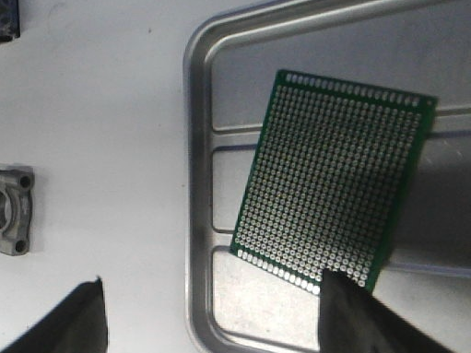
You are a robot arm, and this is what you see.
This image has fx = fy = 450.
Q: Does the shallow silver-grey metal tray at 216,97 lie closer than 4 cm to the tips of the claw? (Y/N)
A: N.
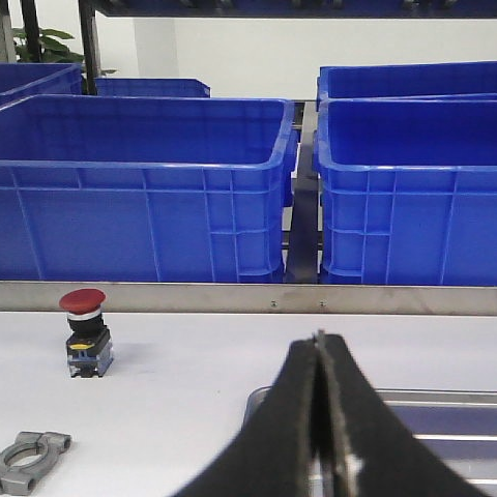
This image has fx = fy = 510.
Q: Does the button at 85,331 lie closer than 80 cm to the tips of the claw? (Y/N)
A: Y.
